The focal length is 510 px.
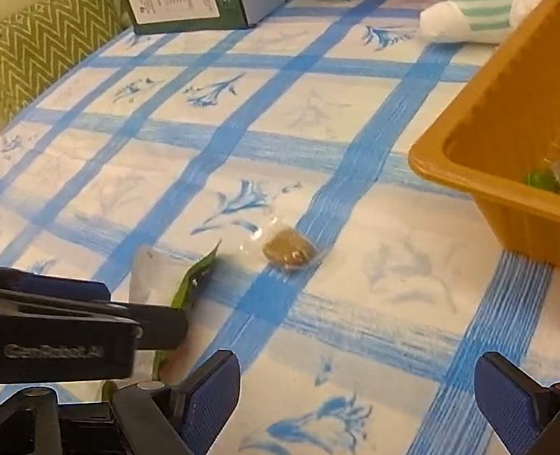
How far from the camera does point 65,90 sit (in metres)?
0.600

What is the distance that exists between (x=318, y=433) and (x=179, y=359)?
88mm

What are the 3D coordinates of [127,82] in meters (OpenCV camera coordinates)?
(-0.170, -0.157, 0.543)

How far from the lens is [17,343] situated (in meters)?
0.131

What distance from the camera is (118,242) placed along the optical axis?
13.87 inches

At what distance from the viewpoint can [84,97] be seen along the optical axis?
55.9 cm

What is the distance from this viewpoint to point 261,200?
33.3 centimetres

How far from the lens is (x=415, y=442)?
0.195m

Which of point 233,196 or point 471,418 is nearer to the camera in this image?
point 471,418

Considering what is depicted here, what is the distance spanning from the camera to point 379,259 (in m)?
0.269

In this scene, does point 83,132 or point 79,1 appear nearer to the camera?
point 83,132

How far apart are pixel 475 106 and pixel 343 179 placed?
11.0 cm

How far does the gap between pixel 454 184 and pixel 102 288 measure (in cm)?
17.1

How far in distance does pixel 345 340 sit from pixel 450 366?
5.1 cm

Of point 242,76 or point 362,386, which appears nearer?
point 362,386

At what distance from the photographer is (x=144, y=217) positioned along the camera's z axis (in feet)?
1.189

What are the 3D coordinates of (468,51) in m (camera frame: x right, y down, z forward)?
(0.148, -0.143, 0.383)

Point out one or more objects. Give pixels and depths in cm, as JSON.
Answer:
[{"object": "zigzag cushion", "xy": [35, 48], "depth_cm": 117.1}, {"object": "packet", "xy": [151, 274], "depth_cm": 29.2}]
